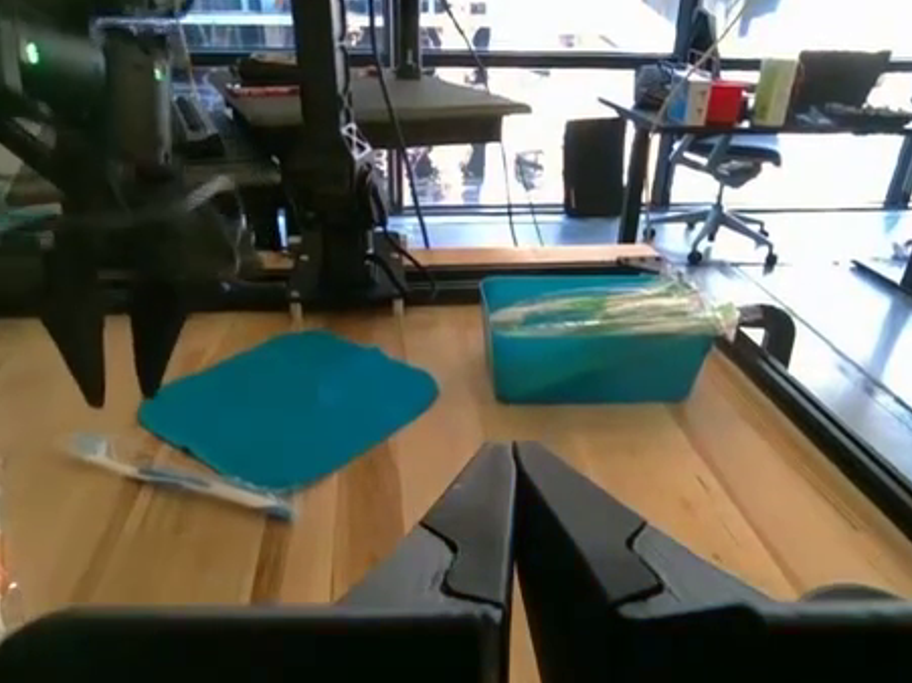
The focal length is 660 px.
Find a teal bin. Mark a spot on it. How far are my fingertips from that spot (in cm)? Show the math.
Where the fingertips would meet: at (521, 462), depth ≈ 10.9 cm
Teal bin: at (587, 368), depth ≈ 52.8 cm
Ahead = object depth - fingertip depth = 52.8 - 10.9 = 41.9 cm
Right of the fingertips ≈ 9.3 cm
Down from the fingertips ≈ -0.4 cm
Distance = √(ahead² + right² + down²) = √(41.9² + 9.3² + (-0.4)²) = 42.9 cm
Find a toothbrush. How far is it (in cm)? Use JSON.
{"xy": [92, 451], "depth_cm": 46.9}
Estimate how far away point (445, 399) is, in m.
0.551
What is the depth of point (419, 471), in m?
0.466
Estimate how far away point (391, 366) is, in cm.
59.4
